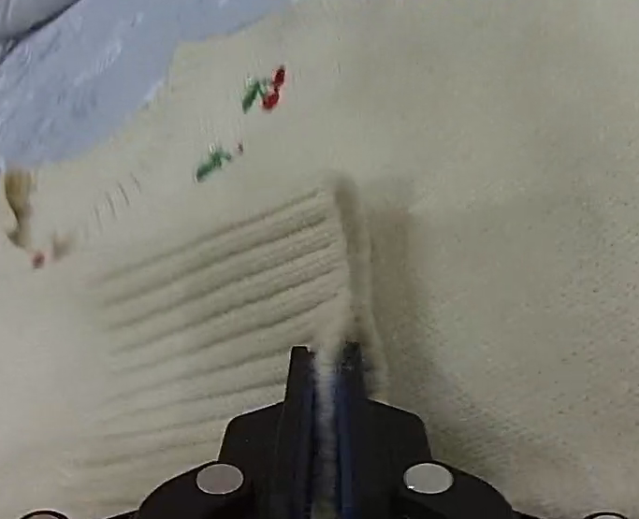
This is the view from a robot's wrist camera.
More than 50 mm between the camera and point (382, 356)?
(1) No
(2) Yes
(2)
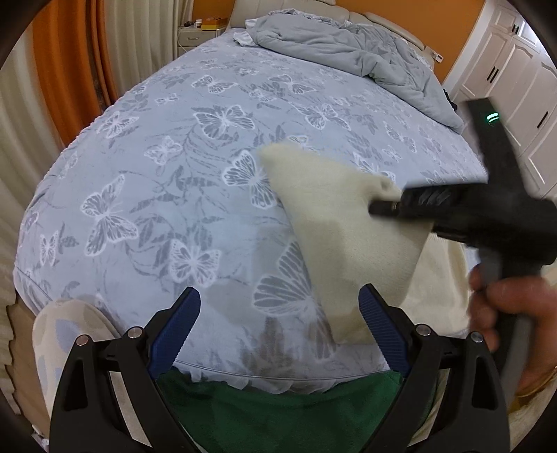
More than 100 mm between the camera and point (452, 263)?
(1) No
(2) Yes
(2)
